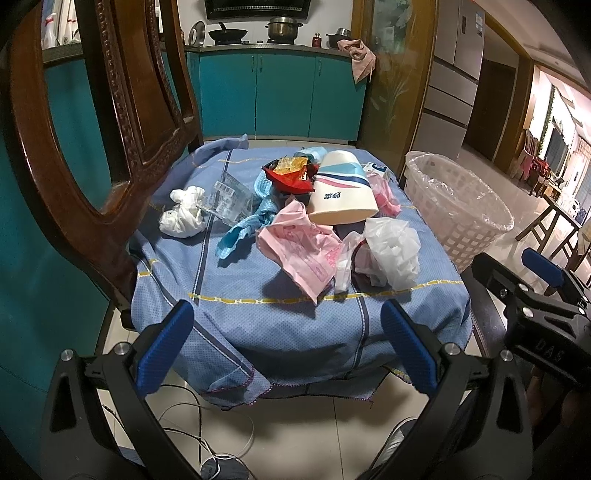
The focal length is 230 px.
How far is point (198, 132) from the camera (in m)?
0.41
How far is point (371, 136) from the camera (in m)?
1.49
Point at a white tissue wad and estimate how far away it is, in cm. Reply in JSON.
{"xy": [184, 216], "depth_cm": 24.5}
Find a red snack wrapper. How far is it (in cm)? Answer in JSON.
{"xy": [291, 173], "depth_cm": 27.6}
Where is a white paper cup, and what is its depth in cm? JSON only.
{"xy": [341, 192], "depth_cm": 25.5}
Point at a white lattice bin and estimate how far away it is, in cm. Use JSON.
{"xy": [458, 212], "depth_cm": 28.0}
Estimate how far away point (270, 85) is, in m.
1.38
